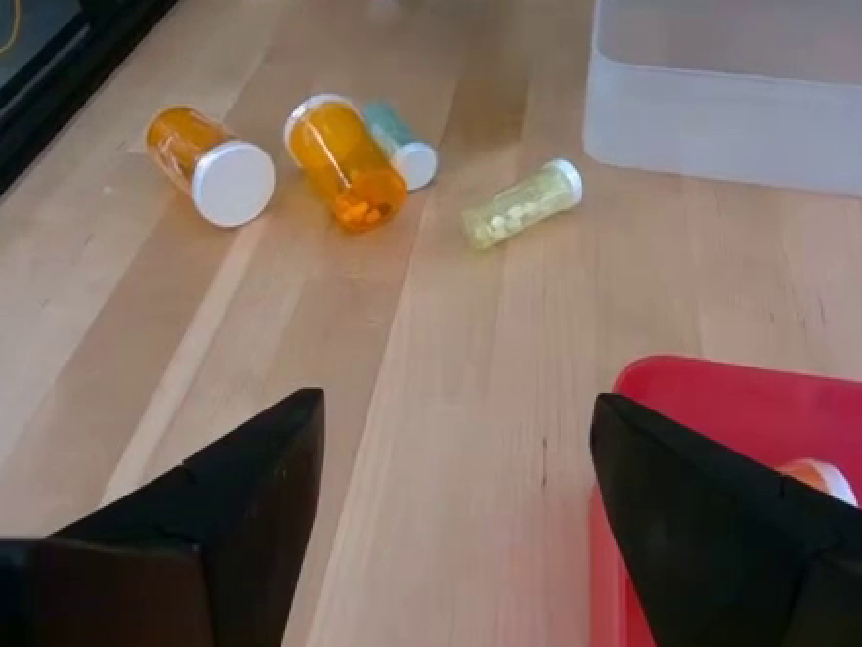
**I'm curious how wide the white cap at x=231, y=180 is. Use cm.**
4.6 centimeters

**Could you tell me whether the translucent orange medicine bottle at x=335, y=151 would fit into a gap 5.9 centimeters wide? Yes or no?**
yes

**Quick question, how long is the translucent orange medicine bottle at x=335, y=151 (cm)?**
7.8 centimeters

**Estimate depth: the white cap at x=231, y=180. Use cm.**
32.5 centimeters

**Find the depth of the small yellowish vial at x=544, y=196. Use cm.**
33.3 centimeters

